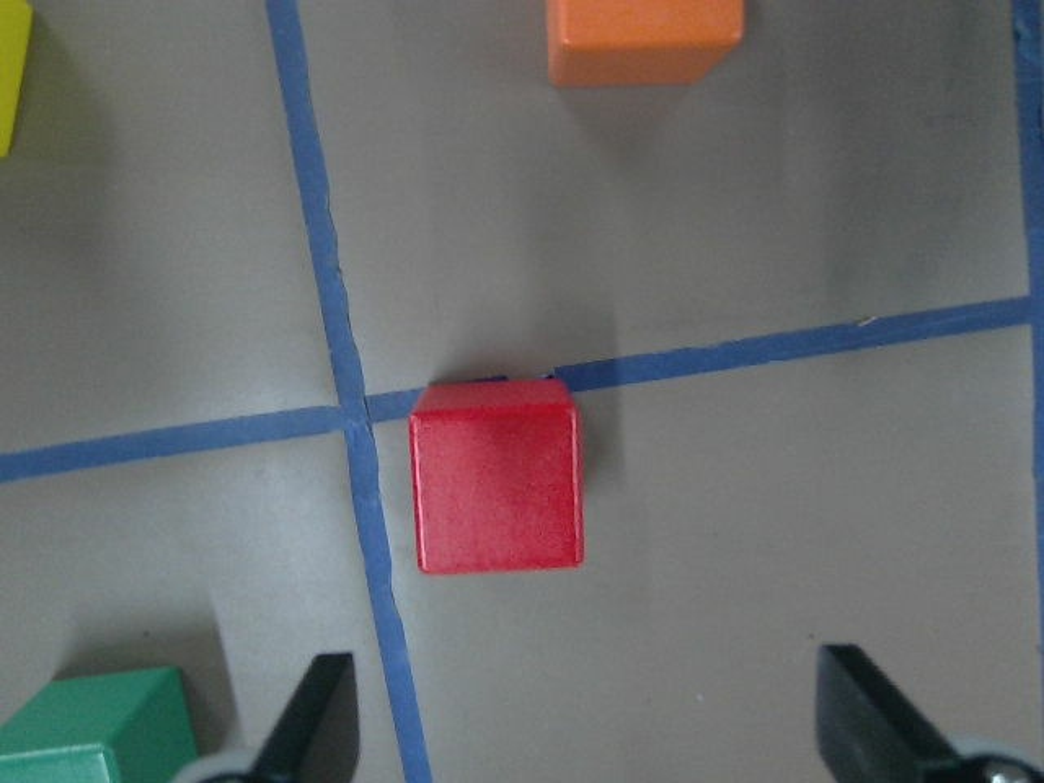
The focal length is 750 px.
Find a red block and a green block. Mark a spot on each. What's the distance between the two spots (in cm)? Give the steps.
Red block: at (495, 447), depth ≈ 21.5 cm
Green block: at (115, 726), depth ≈ 23.7 cm
Gap across the image ≈ 15.1 cm
Depth gap = 23.7 - 21.5 = 2.2 cm
Total distance = √(gap across the image² + depth gap²) = √(15.1² + 2.2²) = 15.3 cm
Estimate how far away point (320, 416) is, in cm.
26.2
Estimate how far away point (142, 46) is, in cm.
24.1
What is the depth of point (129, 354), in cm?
25.6
